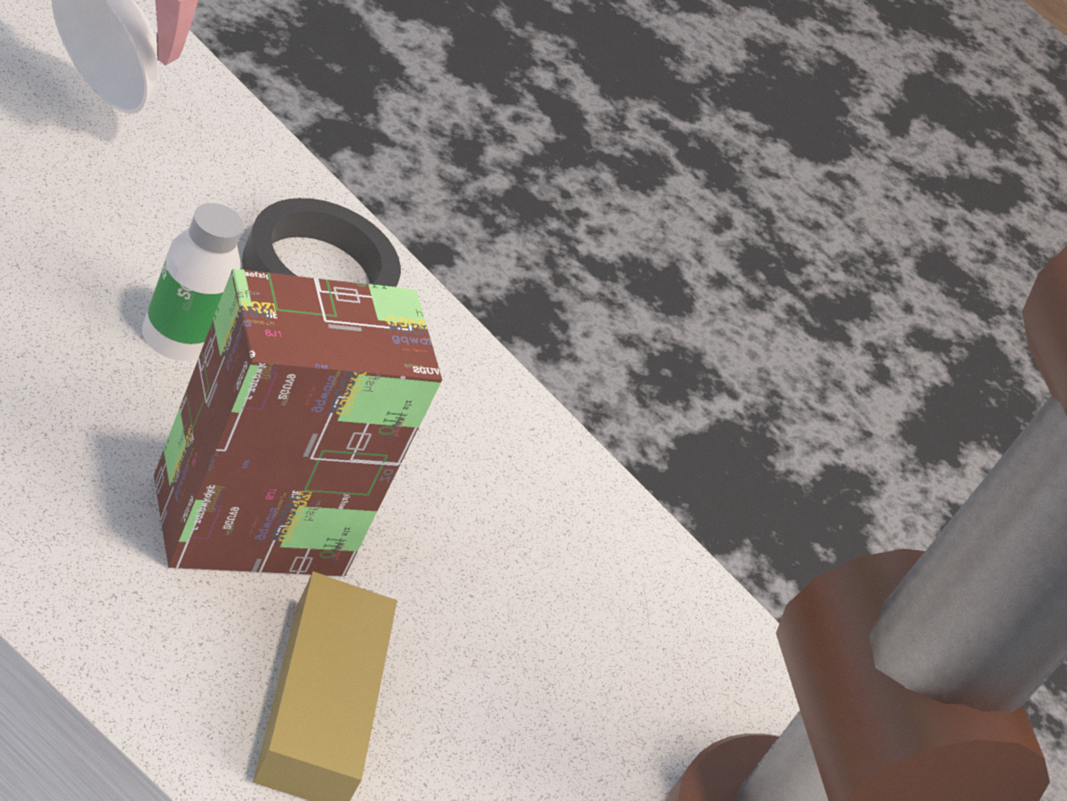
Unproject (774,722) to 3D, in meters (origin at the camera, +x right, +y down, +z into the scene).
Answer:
(0.146, 0.195, 1.249)

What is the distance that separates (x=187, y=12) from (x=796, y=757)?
58.7 centimetres

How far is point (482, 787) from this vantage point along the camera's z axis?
3.709 ft

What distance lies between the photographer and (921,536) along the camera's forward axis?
8.499ft

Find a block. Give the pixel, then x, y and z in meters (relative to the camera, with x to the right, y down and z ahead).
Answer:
(326, 691), at (-0.110, 0.155, 1.097)

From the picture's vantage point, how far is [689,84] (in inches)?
123.54

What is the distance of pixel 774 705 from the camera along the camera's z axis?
1.259 m

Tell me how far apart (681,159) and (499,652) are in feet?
6.109

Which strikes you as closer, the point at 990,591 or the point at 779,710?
the point at 990,591

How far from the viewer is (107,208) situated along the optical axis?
1344 mm

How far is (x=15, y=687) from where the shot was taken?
104.7 centimetres

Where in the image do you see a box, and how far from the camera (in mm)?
(293,424), 1090 mm

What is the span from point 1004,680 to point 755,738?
0.229 m

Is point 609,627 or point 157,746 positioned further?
point 609,627

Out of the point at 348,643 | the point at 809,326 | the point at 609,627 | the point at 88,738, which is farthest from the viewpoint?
the point at 809,326

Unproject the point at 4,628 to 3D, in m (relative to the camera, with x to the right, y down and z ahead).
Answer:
(-0.278, 0.120, 1.084)

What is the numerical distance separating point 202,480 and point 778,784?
0.347m

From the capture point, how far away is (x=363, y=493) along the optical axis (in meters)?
1.147

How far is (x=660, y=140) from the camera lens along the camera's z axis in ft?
9.837
